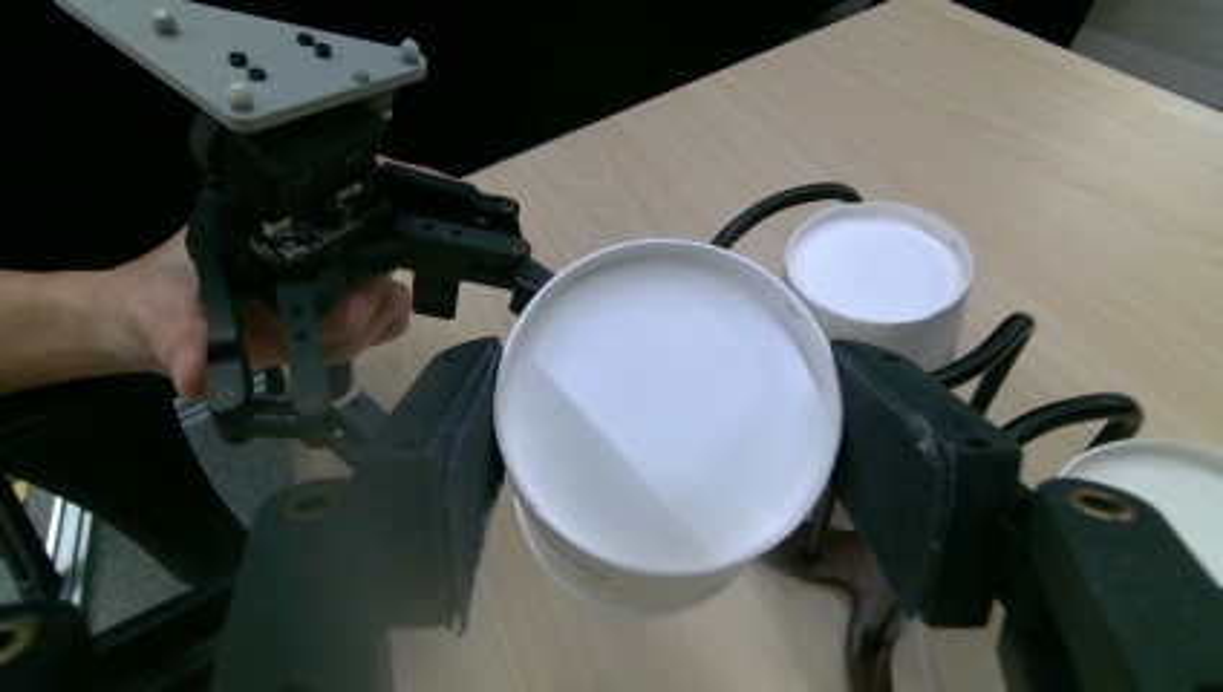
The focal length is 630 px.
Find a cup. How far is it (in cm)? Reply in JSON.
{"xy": [878, 255], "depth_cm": 19.2}
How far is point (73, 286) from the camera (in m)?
0.274
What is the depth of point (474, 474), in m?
0.081
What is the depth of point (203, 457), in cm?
126.0
